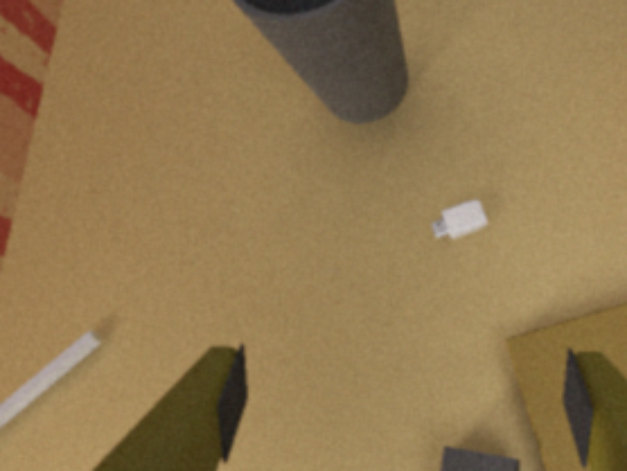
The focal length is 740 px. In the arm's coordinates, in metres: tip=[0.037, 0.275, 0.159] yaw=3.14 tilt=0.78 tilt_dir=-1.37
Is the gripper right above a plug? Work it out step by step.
Plug: at (461, 219)
Where the gripper would land, going straight down: (486, 434)
Offset right in the picture ~ -0.009 m
Offset up in the picture ~ 0.096 m
Picture right, in the arm's axes = (cos(yaw), sin(yaw)) = (cos(3.14), sin(3.14)) = (-1.000, 0.002)
Picture up, in the arm's axes = (-sin(yaw), cos(yaw)) = (-0.002, -1.000)
Move = offset right * picture right + offset up * picture up = -0.009 * (-1.000, 0.002) + 0.096 * (-0.002, -1.000) = (0.009, -0.096) m
New position = tip + move = (0.037, 0.275) + (0.009, -0.096) = (0.046, 0.179) m
Length of the move = sqrt(0.009**2 + (-0.096)**2) = 0.096 m
Lined up (within 0.02 m)? 0.096 >= 0.02, so no
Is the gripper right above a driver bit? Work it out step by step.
Driver bit: at (25, 393)
Where the gripper would land, going straight down: (486, 434)
Offset right in the picture ~ -0.222 m
Offset up in the picture ~ 0.019 m
Picture right, in the arm's axes = (cos(yaw), sin(yaw)) = (cos(3.14), sin(3.14)) = (-1.000, 0.002)
Picture up, in the arm's axes = (-sin(yaw), cos(yaw)) = (-0.002, -1.000)
Move = offset right * picture right + offset up * picture up = -0.222 * (-1.000, 0.002) + 0.019 * (-0.002, -1.000) = (0.222, -0.019) m
New position = tip + move = (0.037, 0.275) + (0.222, -0.019) = (0.259, 0.256) m
Length of the move = sqrt(0.222**2 + (-0.019)**2) = 0.223 m
Lined up (within 0.02 m)? 0.223 >= 0.02, so no
